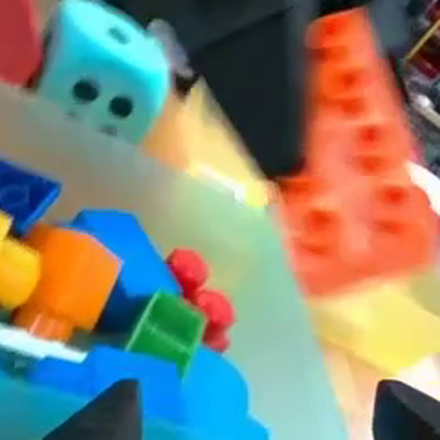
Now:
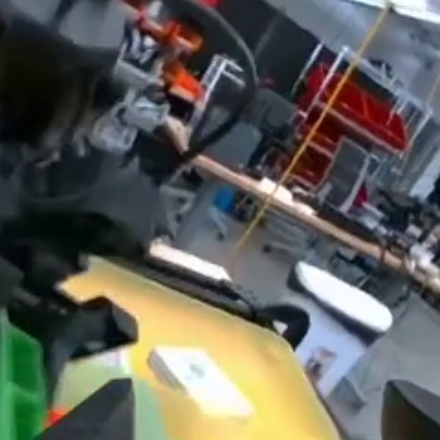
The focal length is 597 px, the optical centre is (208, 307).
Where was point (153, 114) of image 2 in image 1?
out of view
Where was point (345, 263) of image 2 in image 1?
out of view
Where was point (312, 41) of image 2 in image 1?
out of view
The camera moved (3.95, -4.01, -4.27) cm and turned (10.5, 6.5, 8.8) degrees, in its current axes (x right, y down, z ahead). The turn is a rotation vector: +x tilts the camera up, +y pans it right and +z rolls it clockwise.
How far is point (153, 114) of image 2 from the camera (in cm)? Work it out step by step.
Same point in image 1: out of view, so can't triangulate
Estimated depth ≈ 220.5 cm
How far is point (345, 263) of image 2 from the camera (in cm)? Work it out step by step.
Same point in image 1: out of view, so can't triangulate
Estimated depth ≈ 376.9 cm
